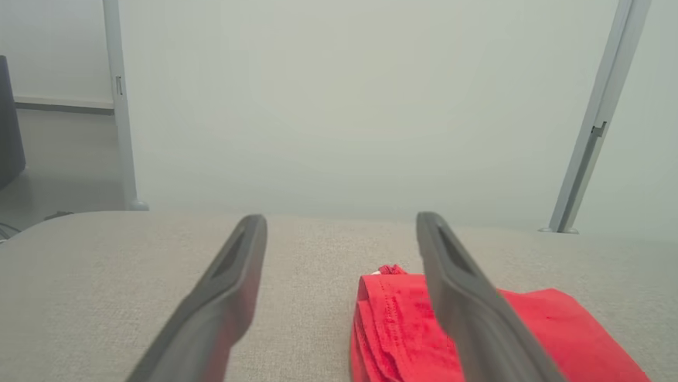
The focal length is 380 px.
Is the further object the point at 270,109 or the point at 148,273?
the point at 270,109

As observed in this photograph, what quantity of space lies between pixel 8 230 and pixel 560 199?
1645mm

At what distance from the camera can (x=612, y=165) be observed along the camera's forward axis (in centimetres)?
85.3

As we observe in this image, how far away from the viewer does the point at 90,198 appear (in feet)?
4.950

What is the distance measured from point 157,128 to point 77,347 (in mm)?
587

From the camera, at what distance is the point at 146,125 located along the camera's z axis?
0.786m

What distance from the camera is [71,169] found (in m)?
1.745

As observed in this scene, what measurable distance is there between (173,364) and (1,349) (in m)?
0.333

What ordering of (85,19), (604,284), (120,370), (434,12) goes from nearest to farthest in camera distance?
(120,370) < (604,284) < (434,12) < (85,19)

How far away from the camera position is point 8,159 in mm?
1499

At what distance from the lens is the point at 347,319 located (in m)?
0.332

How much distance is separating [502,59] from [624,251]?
0.432 m

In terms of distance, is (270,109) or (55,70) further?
(55,70)

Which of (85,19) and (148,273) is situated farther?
(85,19)

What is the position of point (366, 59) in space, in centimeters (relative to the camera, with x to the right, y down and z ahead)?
(5.6, -26.0, 75.1)

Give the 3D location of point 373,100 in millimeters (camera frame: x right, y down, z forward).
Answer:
(72, -185, 782)

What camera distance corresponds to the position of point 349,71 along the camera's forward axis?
759 mm

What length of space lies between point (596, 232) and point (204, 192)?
3.110 feet

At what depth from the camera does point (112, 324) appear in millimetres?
309

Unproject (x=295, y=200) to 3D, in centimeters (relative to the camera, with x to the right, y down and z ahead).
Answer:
(-9.7, 2.3, 85.9)

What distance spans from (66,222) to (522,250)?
0.612 meters

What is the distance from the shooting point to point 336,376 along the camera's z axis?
0.277m

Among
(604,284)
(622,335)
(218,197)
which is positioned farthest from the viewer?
(218,197)
